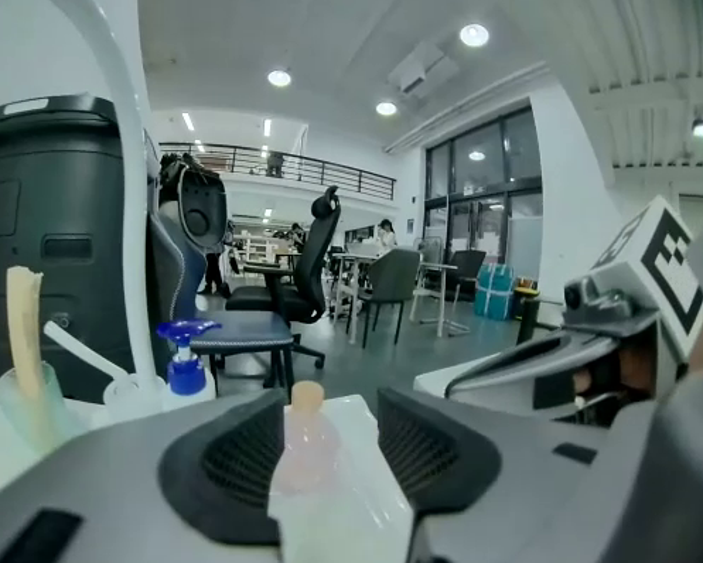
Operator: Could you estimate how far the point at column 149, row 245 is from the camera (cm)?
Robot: 43.0 cm
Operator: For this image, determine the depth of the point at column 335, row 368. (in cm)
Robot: 129.2 cm
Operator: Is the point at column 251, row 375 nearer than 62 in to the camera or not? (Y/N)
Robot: Y
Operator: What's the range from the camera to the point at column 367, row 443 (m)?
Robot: 0.216 m
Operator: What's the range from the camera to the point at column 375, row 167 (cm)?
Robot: 593.3 cm
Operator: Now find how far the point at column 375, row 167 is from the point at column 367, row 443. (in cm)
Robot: 679.2 cm
